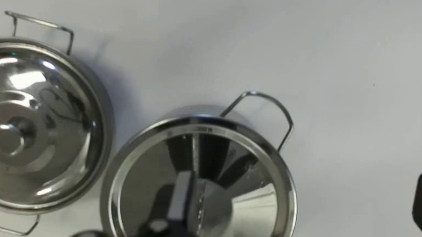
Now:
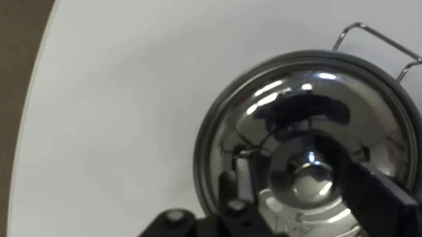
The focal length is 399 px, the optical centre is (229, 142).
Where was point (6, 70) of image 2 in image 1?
out of view
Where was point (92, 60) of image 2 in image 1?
out of view
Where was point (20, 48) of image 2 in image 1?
out of view
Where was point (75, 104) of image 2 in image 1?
out of view
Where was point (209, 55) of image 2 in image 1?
out of view
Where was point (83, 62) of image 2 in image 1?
out of view
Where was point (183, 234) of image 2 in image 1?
on the gripper
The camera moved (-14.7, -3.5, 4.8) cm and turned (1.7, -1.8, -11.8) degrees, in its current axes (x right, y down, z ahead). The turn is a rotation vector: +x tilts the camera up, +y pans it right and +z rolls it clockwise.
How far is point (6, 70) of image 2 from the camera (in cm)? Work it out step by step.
Same point in image 1: out of view, so can't triangulate
Estimated depth: about 99.2 cm
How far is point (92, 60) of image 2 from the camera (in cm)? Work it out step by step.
Same point in image 1: out of view, so can't triangulate
Estimated depth: about 21.4 cm
